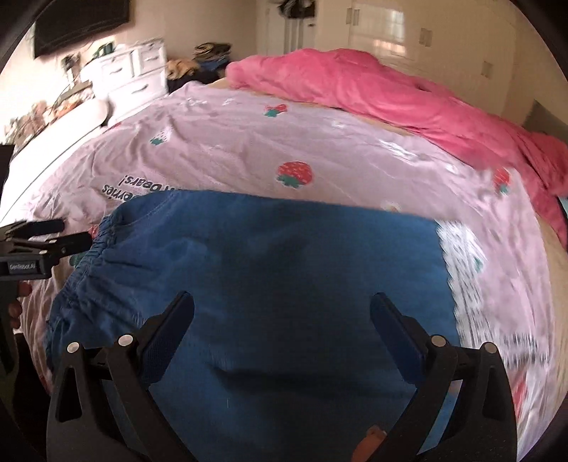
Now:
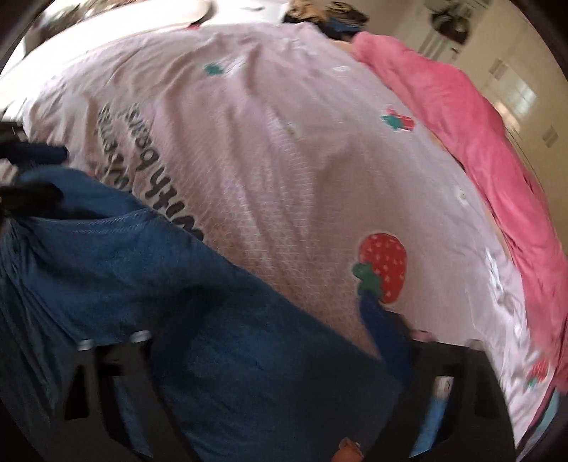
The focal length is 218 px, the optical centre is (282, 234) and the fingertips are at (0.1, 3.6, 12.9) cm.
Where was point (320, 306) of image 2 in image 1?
[268, 195]
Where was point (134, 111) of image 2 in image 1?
[128, 178]
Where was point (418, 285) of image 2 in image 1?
[326, 172]
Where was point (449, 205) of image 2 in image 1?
[330, 132]
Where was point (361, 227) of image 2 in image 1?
[273, 164]
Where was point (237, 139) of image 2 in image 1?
[194, 162]
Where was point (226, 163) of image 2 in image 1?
[195, 172]
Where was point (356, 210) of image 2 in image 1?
[267, 160]
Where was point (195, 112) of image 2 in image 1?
[165, 162]
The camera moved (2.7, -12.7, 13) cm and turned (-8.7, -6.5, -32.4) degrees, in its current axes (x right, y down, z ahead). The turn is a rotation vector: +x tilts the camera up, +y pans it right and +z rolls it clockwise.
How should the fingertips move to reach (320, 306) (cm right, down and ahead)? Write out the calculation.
Match in image 1: (268, 195)
Lens distortion: small
Corrected for the turn = (268, 195) rotated by (8.7, 6.5, 32.4) degrees = (325, 167)
Parallax in y = 167 - 306 = -139 px
Pixels from centre = 167 - 234 = -67 px
Depth = (focal length * move down - pixels from centre * move ahead) / parallax = (218 * (-12.7) - (-67) * 13) / (-139) = (-2768.6 - (-871)) / (-139) = -1897.6 / (-139) = 13.7 cm
Right of the camera ~ 2.6 cm
Down from the camera ~ 4.8 cm
From the fingertips = (right, down, depth) - fingertips = (2.6, 4.8, 13.7) - (0.1, 3.6, 12.9) = (2.5, 1.2, 0.8) cm
Would closing now pinch that exact spot? maybe
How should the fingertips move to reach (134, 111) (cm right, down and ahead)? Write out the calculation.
Match in image 1: (128, 178)
Lens distortion: too large to triangulate
Depth ~ 15.9 cm
Right of the camera ~ -15.3 cm
Down from the camera ~ -12.6 cm
From the fingertips = (right, down, depth) - fingertips = (-15.3, -12.6, 15.9) - (0.1, 3.6, 12.9) = (-15.4, -16.2, 3.0) cm
Would closing now pinch that exact spot? no
